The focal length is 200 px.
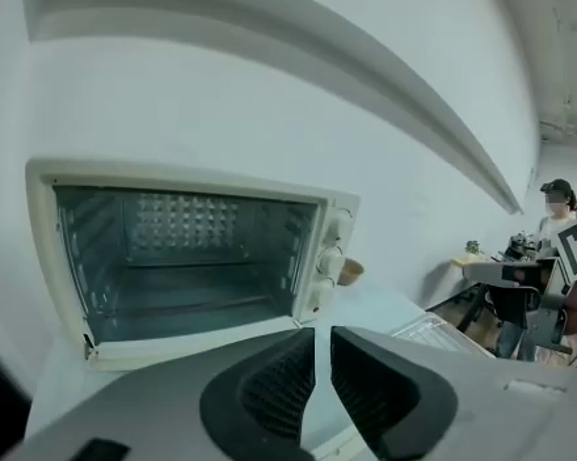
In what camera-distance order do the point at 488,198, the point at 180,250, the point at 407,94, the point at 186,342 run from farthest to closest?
the point at 488,198, the point at 407,94, the point at 180,250, the point at 186,342

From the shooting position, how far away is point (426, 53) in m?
0.462

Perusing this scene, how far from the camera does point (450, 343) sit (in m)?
0.334

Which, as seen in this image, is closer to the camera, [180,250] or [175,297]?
[175,297]

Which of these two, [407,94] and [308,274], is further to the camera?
[407,94]

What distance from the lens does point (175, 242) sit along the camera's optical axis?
446 millimetres

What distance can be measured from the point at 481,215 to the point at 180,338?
2.379 metres

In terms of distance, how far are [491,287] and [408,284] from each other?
3.835ft

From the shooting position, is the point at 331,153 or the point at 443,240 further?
the point at 443,240

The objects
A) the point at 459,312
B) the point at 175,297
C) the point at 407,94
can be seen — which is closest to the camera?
the point at 175,297

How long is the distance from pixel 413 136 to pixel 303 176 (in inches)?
24.22

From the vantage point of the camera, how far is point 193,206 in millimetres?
438

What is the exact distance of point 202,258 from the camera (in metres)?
0.458

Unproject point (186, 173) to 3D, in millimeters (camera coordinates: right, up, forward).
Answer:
(-102, 55, 187)

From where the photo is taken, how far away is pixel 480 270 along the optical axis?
0.180 meters

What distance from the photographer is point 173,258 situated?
17.07 inches

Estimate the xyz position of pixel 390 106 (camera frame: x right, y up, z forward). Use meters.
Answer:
(0.410, 0.529, 0.676)

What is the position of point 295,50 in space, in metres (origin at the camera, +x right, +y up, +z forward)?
(0.000, 0.570, 0.498)

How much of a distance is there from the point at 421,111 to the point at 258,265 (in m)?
1.007

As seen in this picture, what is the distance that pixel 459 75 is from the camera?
1.791 feet

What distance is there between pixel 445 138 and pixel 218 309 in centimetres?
133.4

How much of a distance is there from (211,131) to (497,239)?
3637mm

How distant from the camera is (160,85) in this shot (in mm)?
426
